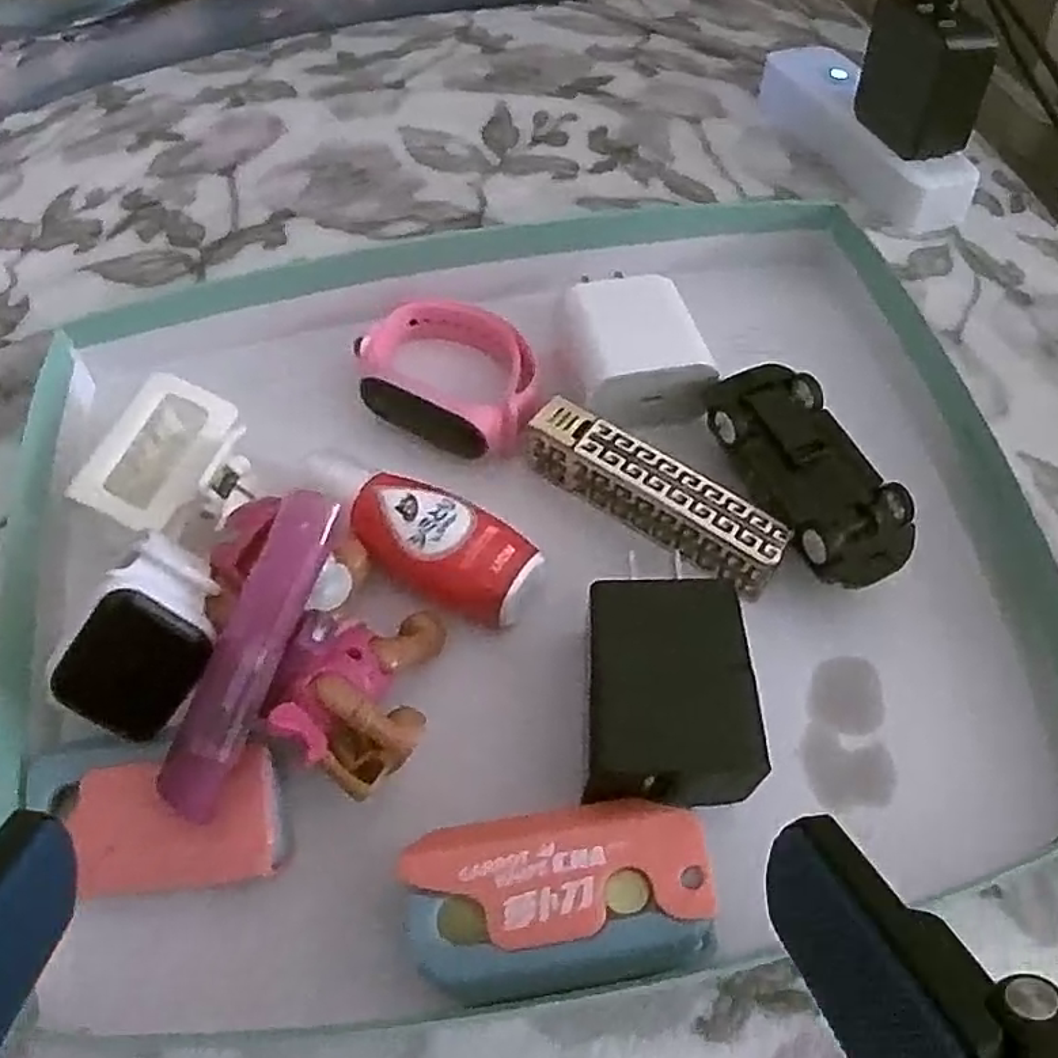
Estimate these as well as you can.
Operator: If the picture were reflected across its vertical centre line, is the purple tube at 251,643 then to the right or left of the red tube at 417,531?
Robot: Right
Operator: To put a marker next to the red tube at 417,531 on the side nearest the purple tube at 251,643, should it go on the left or right of the red tube at 417,531 in the photo?
Robot: Left
